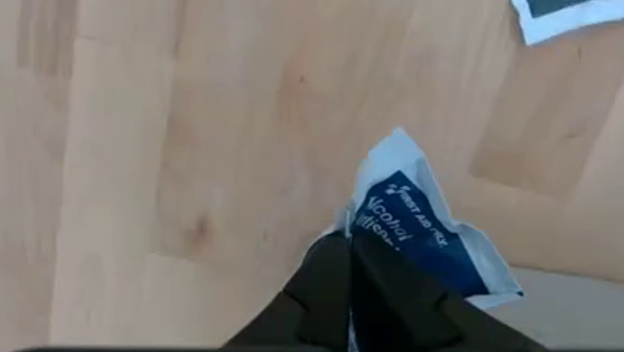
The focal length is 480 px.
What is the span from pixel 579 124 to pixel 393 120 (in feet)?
0.262

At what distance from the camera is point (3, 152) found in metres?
0.222

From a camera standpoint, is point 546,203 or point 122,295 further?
point 122,295

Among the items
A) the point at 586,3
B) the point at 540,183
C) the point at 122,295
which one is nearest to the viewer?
the point at 586,3

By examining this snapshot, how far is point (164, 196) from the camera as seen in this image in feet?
0.744

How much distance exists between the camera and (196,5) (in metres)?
0.197

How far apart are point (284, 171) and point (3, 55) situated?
13.6cm

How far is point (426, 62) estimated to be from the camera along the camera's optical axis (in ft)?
0.662

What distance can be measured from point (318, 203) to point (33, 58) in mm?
144

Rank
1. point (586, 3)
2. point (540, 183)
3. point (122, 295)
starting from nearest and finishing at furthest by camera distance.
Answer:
point (586, 3), point (540, 183), point (122, 295)

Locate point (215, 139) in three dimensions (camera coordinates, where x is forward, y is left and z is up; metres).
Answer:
(0.216, 0.044, 0.017)

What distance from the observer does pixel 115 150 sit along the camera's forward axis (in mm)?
220

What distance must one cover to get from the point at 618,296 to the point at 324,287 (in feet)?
0.676

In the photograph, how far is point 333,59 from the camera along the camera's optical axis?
20.3cm

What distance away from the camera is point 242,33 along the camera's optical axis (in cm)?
20.0

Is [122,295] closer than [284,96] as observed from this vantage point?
No

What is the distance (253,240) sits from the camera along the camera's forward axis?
23.3 cm

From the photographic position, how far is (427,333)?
6.2cm

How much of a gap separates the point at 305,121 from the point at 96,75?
9.5cm

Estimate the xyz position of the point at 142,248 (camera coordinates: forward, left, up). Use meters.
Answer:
(0.237, 0.085, -0.036)

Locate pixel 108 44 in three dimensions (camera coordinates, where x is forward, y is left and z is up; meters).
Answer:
(0.204, 0.089, 0.057)

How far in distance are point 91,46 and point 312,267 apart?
0.558ft
